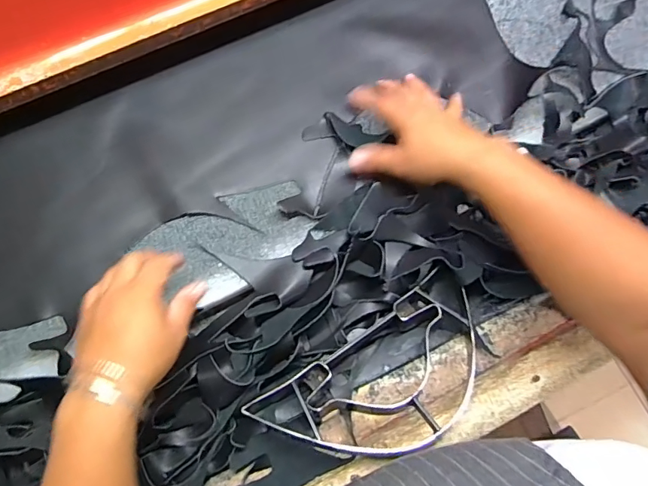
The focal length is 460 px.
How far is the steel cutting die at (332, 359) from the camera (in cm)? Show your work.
Endpoints: (262, 425), (464, 286)
True size ≈ 24.9 cm
Size in the image = √((464 − 262)² + (425 − 286)²) = 245 px
Depth = focal length × true size ÷ size in the image = 460 × 24.9 ÷ 245 = 46.8 cm
